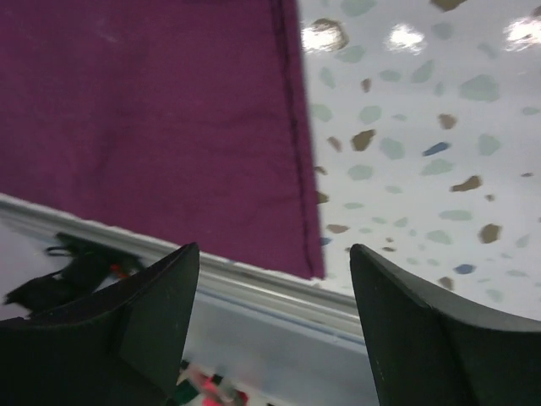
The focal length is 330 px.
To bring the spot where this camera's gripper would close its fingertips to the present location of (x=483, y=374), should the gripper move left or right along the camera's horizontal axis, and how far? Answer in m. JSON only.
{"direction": "right", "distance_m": 0.037}

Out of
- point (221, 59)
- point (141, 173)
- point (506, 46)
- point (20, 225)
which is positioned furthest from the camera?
point (20, 225)

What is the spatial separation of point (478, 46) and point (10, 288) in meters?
0.934

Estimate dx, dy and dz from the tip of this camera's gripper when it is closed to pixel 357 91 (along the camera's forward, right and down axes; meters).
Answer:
(0.053, 0.050, -0.089)

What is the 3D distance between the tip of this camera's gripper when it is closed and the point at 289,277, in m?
0.251

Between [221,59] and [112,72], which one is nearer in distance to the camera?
[221,59]

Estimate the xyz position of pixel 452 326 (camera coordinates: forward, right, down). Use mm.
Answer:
(62, 33, 22)

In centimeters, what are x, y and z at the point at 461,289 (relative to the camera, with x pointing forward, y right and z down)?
(28.8, 16.1, 7.1)

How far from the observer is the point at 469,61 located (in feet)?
0.548

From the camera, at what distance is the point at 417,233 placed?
26.3 centimetres

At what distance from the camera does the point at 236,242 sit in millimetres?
376

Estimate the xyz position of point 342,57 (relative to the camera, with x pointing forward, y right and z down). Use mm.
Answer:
(191, 38, -87)

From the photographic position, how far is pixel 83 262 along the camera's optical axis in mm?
551

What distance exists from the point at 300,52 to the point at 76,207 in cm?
44.0

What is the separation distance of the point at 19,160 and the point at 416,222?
51.3 cm

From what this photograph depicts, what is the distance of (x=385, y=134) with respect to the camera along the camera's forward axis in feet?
0.703

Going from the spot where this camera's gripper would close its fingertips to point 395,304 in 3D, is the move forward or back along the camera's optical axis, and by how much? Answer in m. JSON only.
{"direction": "back", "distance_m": 0.058}

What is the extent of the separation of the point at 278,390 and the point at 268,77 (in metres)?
0.729

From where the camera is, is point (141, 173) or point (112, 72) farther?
point (141, 173)

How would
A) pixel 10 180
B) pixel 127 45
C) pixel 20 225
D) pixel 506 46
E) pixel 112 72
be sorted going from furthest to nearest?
pixel 20 225 > pixel 10 180 > pixel 112 72 > pixel 127 45 > pixel 506 46

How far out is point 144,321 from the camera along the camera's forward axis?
0.086 meters

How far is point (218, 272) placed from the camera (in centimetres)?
45.8

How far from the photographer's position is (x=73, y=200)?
478 millimetres

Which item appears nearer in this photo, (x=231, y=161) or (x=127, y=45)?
(x=127, y=45)

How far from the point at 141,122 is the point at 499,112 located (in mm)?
271

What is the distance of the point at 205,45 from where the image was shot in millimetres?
217

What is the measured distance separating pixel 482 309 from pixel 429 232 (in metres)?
0.196
